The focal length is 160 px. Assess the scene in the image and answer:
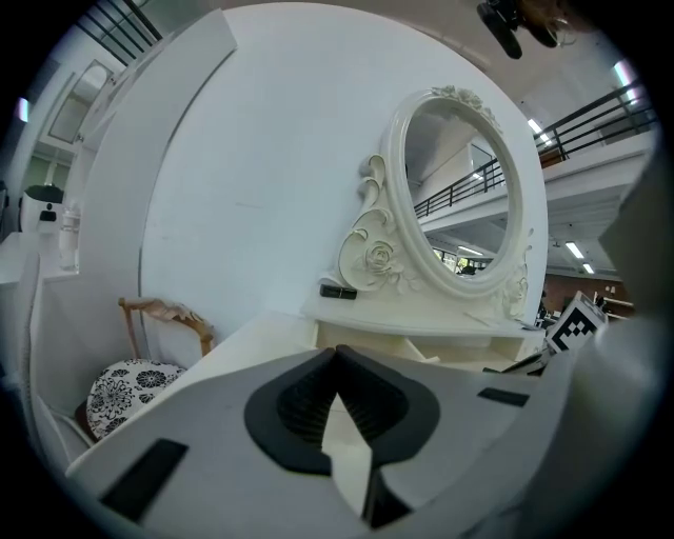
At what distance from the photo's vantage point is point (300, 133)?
13.69 inches

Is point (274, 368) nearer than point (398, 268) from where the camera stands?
Yes

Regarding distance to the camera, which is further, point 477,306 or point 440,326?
point 477,306

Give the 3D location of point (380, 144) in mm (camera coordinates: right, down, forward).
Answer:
(115, -309, 336)

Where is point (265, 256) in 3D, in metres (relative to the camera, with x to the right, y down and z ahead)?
(-0.171, -0.025, 0.372)

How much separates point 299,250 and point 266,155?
0.275 metres

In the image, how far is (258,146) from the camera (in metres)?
0.349

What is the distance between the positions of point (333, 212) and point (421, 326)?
0.302 meters

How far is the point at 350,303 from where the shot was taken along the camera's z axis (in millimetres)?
289

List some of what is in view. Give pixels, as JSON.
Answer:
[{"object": "chair", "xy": [132, 384]}]

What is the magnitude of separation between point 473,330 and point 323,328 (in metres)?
0.278

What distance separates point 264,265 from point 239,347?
0.211 m

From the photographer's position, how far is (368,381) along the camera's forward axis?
72 mm

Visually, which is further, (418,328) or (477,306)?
(477,306)

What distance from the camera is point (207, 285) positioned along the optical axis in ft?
1.226

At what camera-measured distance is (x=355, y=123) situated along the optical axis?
0.346m

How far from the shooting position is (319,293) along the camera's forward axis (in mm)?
291

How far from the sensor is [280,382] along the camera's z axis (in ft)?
0.198
